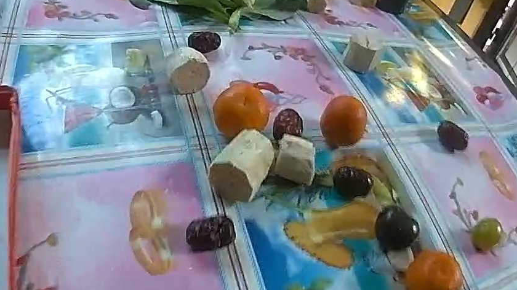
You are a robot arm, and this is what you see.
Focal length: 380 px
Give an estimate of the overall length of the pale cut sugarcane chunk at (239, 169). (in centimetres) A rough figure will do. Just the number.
4
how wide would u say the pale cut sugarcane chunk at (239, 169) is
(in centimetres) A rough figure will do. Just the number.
3
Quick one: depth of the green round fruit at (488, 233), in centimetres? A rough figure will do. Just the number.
21
